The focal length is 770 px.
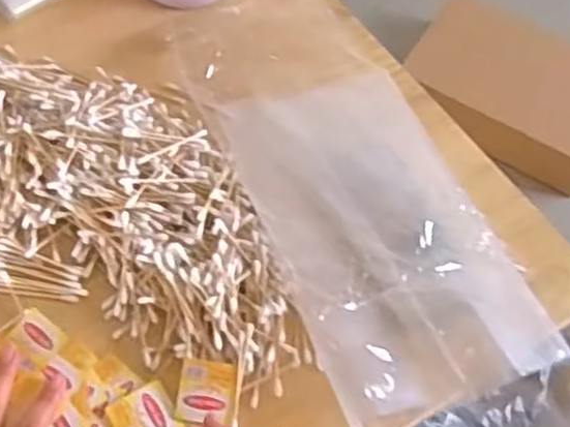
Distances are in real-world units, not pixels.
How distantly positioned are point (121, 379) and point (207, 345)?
2.57 inches

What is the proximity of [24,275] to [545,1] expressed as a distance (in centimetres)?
109.2

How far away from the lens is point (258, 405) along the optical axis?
1.785ft

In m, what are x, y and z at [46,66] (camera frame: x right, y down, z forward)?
(-0.210, -0.129, 0.667)

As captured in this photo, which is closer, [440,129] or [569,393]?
[440,129]

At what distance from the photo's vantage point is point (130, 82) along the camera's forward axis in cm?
68.4

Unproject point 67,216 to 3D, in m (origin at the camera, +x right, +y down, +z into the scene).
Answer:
(-0.165, 0.002, 0.578)

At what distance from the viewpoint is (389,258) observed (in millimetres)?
592

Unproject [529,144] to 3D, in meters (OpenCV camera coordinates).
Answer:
(0.414, -0.118, 1.356)

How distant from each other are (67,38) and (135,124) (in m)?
0.148

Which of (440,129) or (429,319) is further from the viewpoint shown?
(440,129)

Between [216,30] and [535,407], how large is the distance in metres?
0.638

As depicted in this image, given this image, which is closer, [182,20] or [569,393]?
[182,20]

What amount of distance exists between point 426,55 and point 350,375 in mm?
935

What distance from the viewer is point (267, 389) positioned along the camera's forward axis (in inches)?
21.68

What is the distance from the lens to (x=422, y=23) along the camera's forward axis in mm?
1372

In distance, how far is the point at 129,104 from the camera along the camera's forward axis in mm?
644

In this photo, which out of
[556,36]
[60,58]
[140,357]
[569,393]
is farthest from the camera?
[556,36]

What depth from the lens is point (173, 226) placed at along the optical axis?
594mm

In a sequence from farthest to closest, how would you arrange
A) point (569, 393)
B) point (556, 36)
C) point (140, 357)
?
point (556, 36)
point (569, 393)
point (140, 357)

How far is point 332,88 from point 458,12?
0.757 m

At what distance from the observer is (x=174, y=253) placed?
0.568 m

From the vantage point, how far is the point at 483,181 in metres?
0.678
